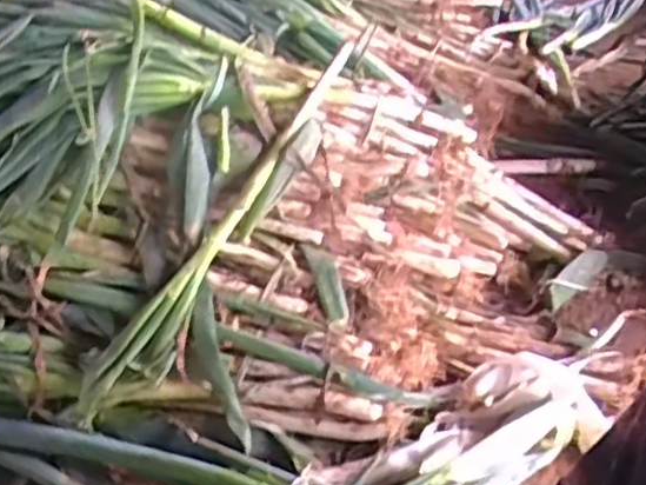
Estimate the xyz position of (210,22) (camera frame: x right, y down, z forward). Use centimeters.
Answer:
(-21.7, -42.2, 145.9)

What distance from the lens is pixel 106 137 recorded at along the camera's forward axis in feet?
3.635

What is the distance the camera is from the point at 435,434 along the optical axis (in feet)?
3.329

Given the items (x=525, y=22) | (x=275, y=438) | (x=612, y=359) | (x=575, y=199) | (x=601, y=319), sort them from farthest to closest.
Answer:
(x=525, y=22)
(x=575, y=199)
(x=601, y=319)
(x=612, y=359)
(x=275, y=438)

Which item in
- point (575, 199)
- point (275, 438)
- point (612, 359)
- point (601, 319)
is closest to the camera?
point (275, 438)

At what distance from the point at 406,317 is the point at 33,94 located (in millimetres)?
629

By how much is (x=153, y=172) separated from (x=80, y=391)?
1.150ft

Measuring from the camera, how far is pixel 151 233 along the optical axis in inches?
44.68

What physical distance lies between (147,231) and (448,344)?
0.472 metres

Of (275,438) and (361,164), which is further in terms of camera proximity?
(361,164)

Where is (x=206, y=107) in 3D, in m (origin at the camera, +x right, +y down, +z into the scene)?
(-0.181, -0.209, 1.182)

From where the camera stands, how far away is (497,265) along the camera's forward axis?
1.302 m

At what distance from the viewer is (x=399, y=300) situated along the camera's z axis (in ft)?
3.673

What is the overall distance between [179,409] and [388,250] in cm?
39.0

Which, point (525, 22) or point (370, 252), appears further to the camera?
point (525, 22)

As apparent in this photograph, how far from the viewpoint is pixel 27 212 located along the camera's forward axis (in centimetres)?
110.9

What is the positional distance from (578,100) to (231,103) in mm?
975

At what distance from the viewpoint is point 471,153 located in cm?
139.2

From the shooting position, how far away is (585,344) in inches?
46.30

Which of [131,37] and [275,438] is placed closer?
[275,438]

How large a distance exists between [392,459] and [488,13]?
57.55 inches

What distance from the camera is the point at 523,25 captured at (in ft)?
6.600

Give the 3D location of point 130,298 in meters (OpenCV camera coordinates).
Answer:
(-0.272, 0.079, 1.079)
